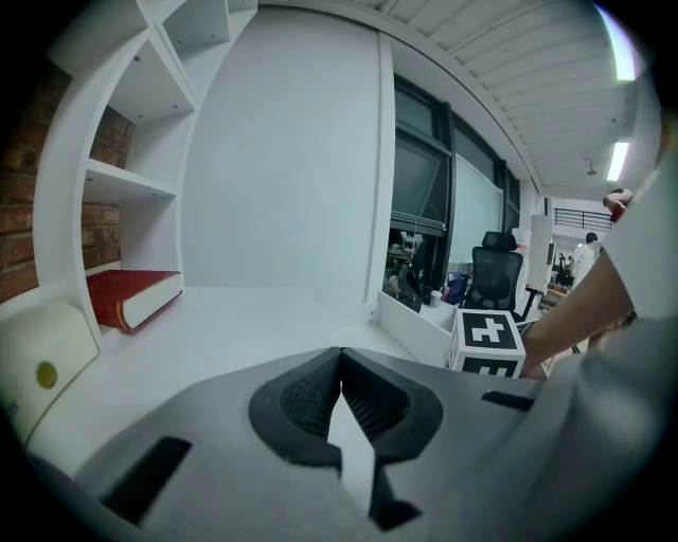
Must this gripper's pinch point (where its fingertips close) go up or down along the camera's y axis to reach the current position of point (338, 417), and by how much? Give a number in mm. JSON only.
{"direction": "down", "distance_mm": 185}

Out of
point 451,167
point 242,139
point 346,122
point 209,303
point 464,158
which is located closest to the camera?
point 209,303

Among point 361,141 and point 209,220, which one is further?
point 361,141

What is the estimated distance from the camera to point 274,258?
2.291 ft

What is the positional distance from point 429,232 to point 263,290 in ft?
4.650

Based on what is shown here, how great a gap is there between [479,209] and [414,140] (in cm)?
127.5

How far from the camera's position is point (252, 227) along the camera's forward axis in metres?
0.637

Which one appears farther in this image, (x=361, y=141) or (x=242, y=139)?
(x=361, y=141)

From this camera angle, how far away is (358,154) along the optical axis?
0.710 m

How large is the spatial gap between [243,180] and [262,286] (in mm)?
484

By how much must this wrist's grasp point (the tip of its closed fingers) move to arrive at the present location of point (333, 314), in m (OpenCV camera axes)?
(-0.024, 0.080, 0.356)

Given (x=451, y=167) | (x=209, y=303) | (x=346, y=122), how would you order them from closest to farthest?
(x=209, y=303) → (x=346, y=122) → (x=451, y=167)

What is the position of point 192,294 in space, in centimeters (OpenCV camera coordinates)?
(-34.8, 5.8, 30.1)

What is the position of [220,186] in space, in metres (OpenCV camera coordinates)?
(-0.506, -0.361, 0.551)

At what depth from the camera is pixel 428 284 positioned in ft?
5.145

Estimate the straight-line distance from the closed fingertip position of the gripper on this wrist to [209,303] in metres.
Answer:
0.333

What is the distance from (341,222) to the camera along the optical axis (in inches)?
30.07

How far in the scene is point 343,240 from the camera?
787 mm

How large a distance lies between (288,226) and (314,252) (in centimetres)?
17.0

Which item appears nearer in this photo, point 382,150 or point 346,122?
point 346,122

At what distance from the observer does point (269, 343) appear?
21.1 centimetres

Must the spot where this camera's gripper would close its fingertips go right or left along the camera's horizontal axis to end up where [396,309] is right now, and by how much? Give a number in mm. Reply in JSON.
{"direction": "right", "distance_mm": 162}

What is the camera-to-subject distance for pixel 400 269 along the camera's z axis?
1.212 m

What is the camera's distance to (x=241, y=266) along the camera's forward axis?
65.5 centimetres

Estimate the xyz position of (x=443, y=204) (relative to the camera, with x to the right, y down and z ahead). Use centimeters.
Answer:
(103.3, -64.8, 135.0)

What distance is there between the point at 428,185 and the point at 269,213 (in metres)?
1.564

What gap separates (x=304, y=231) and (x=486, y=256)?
1.689 metres
